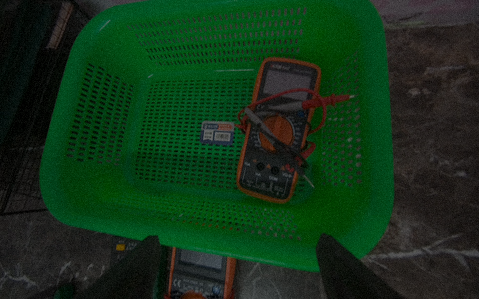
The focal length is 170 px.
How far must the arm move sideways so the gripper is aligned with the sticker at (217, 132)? 3 centimeters to the left
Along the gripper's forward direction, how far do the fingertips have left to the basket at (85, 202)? approx. 9 centimeters
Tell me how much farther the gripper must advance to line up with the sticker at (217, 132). approx. 19 centimeters
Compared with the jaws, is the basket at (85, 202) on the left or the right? left
